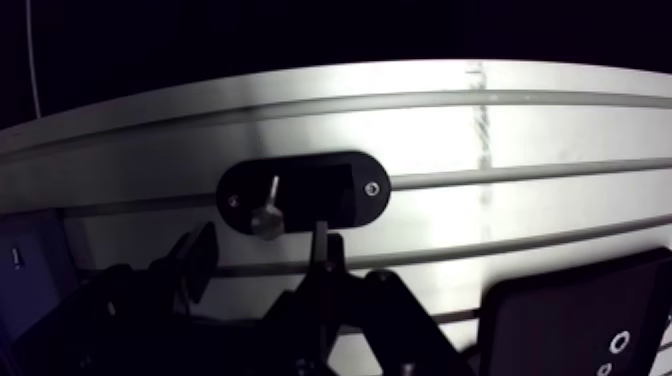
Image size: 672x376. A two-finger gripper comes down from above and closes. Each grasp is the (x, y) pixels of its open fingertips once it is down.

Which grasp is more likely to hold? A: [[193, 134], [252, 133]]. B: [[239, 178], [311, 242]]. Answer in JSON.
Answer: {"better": "B", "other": "misses"}

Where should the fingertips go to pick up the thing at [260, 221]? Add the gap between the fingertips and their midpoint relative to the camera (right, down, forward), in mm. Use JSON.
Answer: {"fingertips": [[245, 208], [307, 210]], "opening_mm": 35, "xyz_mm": [-31, 6, 213]}

